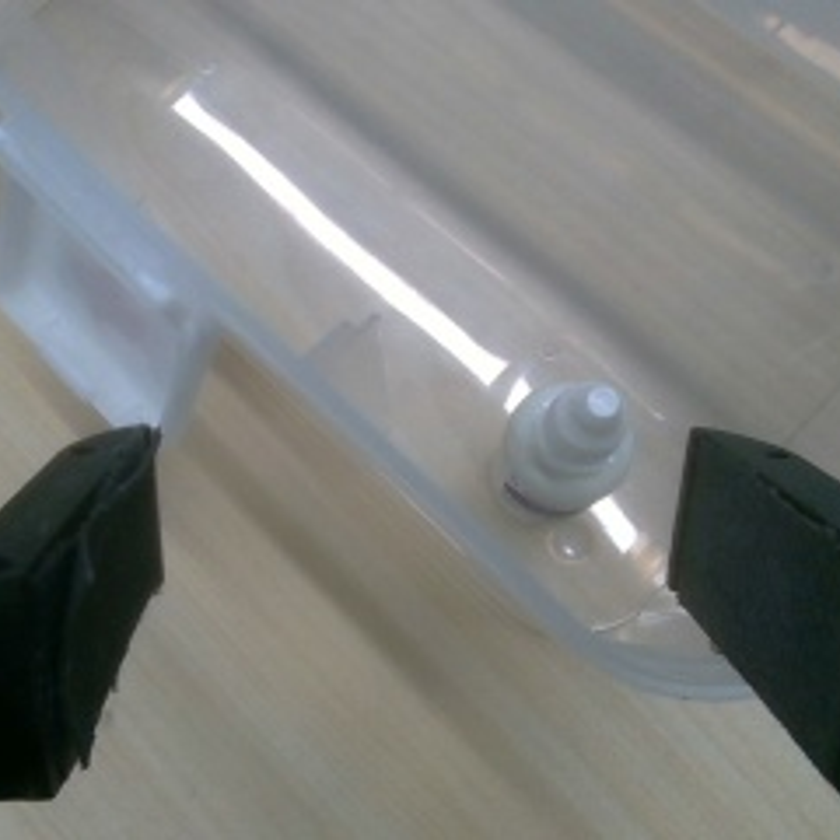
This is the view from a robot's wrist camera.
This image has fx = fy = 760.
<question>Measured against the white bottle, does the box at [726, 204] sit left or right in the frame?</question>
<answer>Right</answer>
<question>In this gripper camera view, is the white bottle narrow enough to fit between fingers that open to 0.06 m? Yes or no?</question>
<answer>Yes</answer>
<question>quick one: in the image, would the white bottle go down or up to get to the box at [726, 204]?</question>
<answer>Up</answer>
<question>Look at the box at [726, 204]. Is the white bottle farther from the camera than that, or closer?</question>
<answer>Closer</answer>
